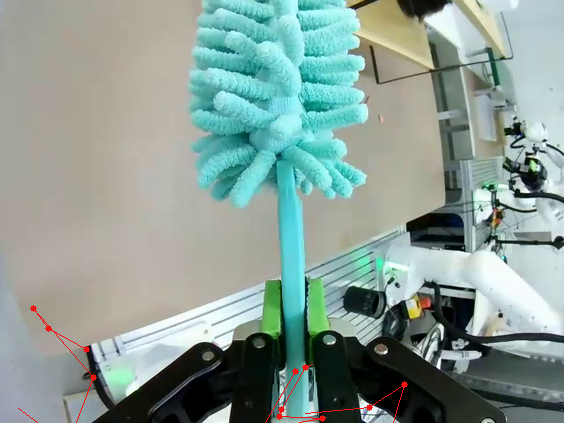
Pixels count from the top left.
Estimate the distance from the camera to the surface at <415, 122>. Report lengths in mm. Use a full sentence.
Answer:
Measured from the camera, the surface at <415, 122> is 891mm away.
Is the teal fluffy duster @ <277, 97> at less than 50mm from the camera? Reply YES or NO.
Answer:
NO
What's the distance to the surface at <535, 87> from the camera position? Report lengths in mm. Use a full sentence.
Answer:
Looking through the camera, the surface at <535, 87> is about 2513mm away.
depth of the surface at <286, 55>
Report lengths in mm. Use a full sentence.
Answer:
From the lens, the surface at <286, 55> is about 108mm away.
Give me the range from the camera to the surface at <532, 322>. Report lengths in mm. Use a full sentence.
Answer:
Relative to the camera, the surface at <532, 322> sits at a depth of 633mm.
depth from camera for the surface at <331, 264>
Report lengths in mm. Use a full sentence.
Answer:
Relative to the camera, the surface at <331, 264> sits at a depth of 870mm.
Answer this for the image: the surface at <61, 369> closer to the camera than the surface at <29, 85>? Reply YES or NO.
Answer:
NO
